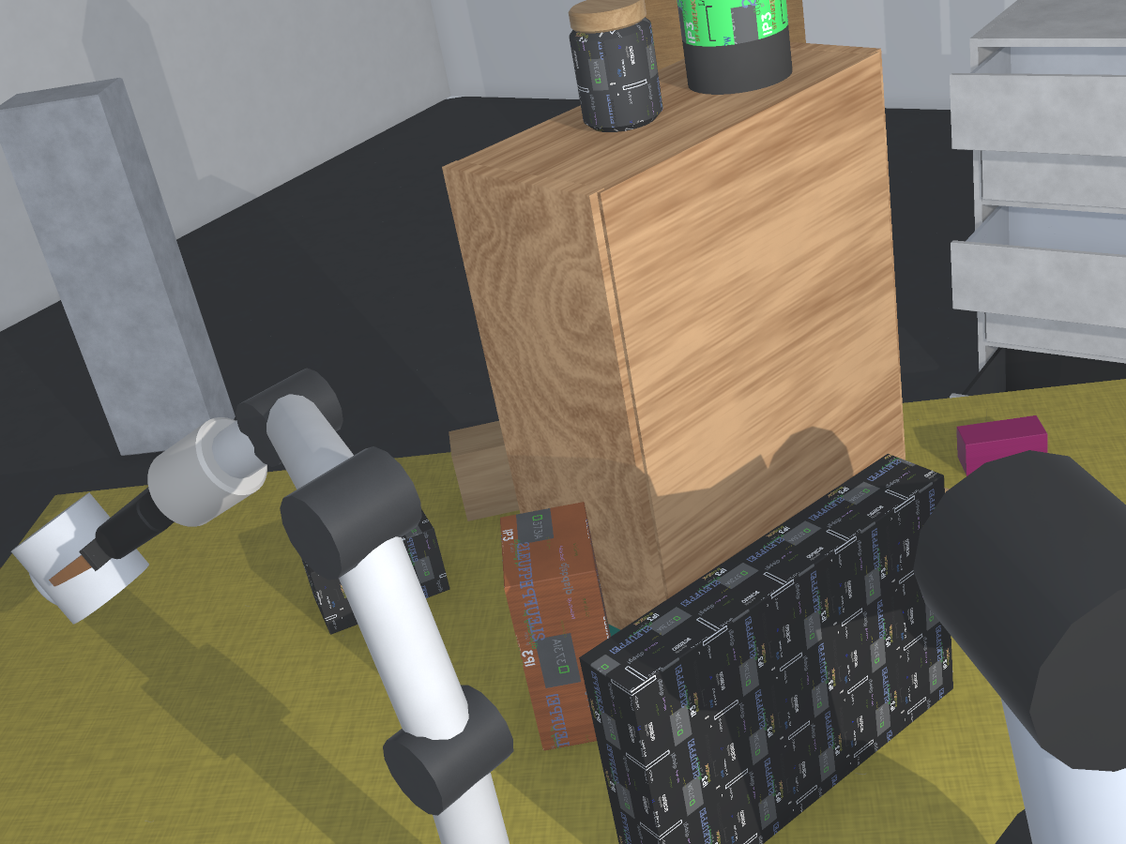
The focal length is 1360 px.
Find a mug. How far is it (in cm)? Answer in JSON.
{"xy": [64, 550], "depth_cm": 114.2}
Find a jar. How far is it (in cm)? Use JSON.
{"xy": [615, 64], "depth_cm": 104.1}
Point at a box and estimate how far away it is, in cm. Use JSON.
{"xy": [772, 670], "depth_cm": 90.4}
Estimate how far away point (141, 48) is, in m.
4.387
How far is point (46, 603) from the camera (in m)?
1.402
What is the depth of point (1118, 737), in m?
0.591
